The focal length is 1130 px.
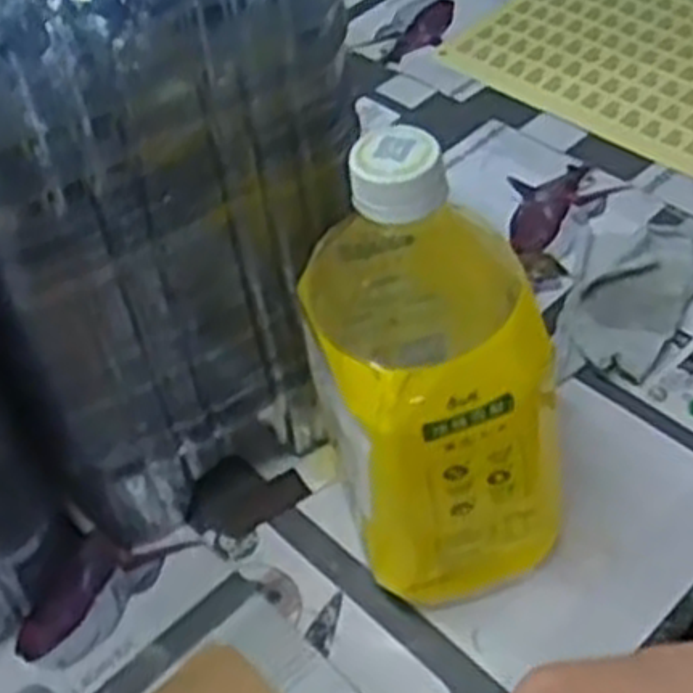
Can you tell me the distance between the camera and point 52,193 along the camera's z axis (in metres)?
0.362

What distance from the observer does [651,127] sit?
0.677 m

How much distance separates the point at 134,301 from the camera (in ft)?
1.356

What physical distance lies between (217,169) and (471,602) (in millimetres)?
207

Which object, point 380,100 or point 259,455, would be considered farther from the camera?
point 380,100

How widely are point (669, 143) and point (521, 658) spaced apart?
0.341m

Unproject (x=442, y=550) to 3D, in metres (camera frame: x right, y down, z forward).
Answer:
(0.037, 0.076, 0.440)

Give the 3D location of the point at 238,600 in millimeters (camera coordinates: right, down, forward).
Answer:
(-45, 105, 488)

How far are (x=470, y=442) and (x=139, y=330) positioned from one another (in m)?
0.129

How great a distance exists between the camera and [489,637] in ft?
1.523

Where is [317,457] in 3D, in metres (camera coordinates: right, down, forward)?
(-0.013, 0.050, 0.525)

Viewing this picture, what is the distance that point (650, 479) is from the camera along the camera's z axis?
0.510 metres

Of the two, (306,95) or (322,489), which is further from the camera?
(322,489)

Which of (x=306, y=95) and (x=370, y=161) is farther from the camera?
(x=306, y=95)

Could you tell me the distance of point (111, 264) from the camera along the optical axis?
397 mm

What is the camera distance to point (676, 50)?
72.8cm

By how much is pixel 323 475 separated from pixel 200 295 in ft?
0.424

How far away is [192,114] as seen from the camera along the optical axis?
37.3 centimetres

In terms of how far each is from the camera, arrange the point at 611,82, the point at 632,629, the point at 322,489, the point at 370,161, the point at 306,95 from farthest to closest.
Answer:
1. the point at 611,82
2. the point at 322,489
3. the point at 632,629
4. the point at 306,95
5. the point at 370,161

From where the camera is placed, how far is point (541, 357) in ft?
1.269

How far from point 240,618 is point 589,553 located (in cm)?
14.7

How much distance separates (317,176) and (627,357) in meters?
0.204

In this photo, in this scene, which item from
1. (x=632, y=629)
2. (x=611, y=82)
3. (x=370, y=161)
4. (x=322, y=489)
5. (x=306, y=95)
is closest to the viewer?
(x=370, y=161)
